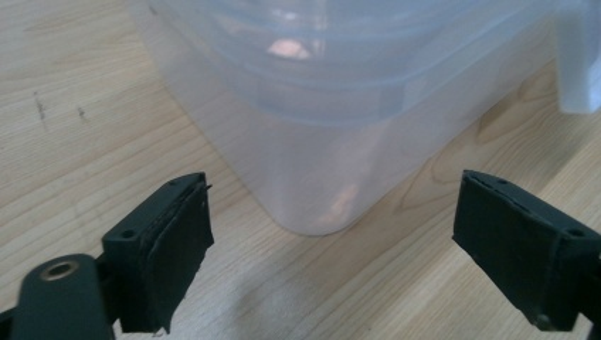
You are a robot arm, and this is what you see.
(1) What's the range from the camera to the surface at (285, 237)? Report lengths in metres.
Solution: 0.153 metres
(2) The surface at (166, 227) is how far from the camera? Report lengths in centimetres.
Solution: 7.3 centimetres
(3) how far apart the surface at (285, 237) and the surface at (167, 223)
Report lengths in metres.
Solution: 0.085 metres
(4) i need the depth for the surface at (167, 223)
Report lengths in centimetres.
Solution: 7.4 centimetres
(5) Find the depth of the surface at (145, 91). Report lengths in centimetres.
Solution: 20.7 centimetres
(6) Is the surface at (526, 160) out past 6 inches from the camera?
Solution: Yes
